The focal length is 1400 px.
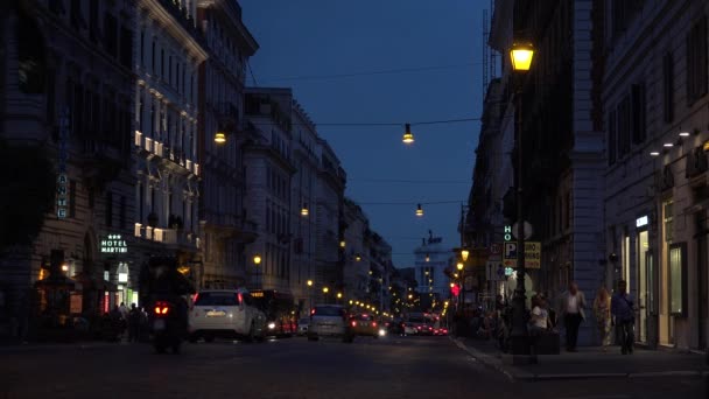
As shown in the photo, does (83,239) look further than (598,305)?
Yes

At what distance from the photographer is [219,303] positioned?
40.9 meters

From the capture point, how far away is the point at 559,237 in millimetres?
51000

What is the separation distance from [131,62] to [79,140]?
345 inches

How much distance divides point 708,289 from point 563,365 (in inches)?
166

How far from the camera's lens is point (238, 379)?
19297mm

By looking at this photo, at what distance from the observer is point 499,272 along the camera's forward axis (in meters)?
48.6

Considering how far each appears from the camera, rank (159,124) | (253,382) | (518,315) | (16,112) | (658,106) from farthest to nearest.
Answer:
1. (159,124)
2. (16,112)
3. (658,106)
4. (518,315)
5. (253,382)

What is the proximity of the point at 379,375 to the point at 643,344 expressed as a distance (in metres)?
15.4

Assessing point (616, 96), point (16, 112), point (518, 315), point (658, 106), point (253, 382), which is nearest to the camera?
point (253, 382)

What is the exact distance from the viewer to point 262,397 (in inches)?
630

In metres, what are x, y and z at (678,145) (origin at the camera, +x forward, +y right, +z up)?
(30.28, 7.00, 1.17)

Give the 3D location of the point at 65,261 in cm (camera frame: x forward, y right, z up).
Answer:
(5231, -1078, -233)

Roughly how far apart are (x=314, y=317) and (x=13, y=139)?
13.5 m

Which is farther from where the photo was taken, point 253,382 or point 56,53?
point 56,53

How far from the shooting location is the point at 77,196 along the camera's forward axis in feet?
177

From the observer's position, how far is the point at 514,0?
7819cm

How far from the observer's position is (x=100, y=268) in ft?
190

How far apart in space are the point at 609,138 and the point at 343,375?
22.5 metres

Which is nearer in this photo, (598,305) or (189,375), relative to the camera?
(189,375)

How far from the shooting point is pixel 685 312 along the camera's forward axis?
98.1ft

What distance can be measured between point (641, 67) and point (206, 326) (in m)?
14.6

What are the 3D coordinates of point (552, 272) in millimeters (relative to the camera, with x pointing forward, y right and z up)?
(55969, 7898, -2912)
